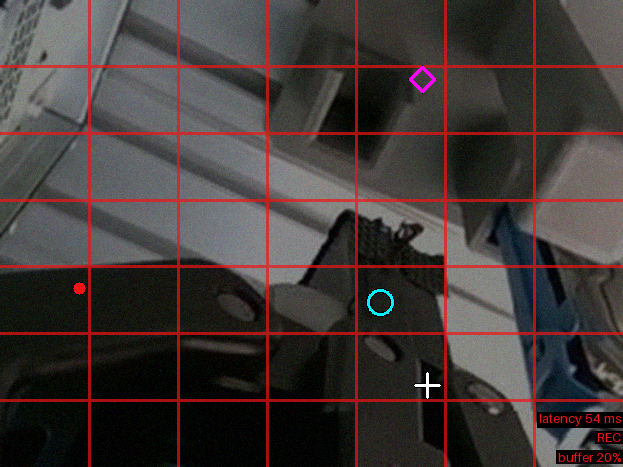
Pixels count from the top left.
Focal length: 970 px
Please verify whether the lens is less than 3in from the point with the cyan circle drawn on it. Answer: no
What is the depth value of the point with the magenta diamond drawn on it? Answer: ~13.9in
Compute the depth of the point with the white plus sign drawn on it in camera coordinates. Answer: ~5.1in
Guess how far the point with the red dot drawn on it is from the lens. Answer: ~4.0in
